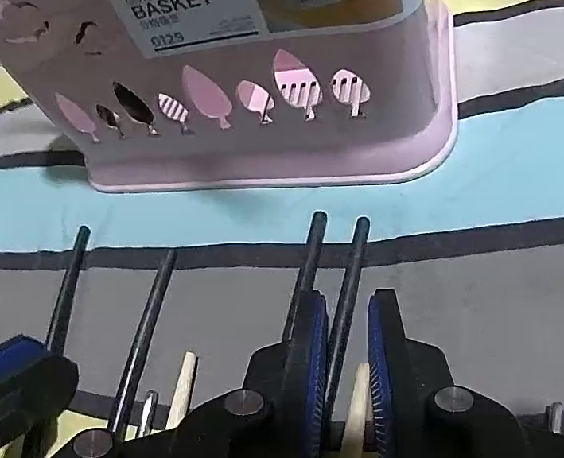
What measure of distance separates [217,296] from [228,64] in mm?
66

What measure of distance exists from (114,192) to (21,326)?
65 millimetres

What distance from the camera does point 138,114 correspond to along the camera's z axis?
0.15 m

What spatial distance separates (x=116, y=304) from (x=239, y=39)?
0.307 ft

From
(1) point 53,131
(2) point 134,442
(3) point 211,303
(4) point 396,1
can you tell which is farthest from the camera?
(1) point 53,131

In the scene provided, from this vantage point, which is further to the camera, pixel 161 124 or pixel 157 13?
pixel 161 124

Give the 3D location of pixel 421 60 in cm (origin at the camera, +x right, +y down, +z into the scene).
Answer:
(3.5, -4.3, 11.6)

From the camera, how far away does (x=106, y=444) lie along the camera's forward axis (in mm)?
73

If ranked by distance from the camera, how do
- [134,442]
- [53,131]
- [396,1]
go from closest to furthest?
[134,442]
[396,1]
[53,131]

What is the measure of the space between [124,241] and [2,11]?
8.8 centimetres

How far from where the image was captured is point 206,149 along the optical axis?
6.10 inches

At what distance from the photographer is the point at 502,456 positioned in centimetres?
6.4

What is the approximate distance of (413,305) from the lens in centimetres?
12.0

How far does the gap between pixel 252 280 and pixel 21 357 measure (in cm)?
7.5

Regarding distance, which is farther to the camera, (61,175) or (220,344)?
(61,175)

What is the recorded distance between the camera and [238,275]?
144 millimetres

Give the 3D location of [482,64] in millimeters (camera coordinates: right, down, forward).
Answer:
(69, -56, 152)

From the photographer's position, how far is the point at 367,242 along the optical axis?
134mm

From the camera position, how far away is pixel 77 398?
14.2cm

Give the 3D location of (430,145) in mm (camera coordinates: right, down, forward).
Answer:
(44, -24, 138)

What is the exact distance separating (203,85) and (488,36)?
0.10 metres

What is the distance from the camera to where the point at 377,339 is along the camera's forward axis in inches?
3.93

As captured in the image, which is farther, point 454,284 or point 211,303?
point 211,303
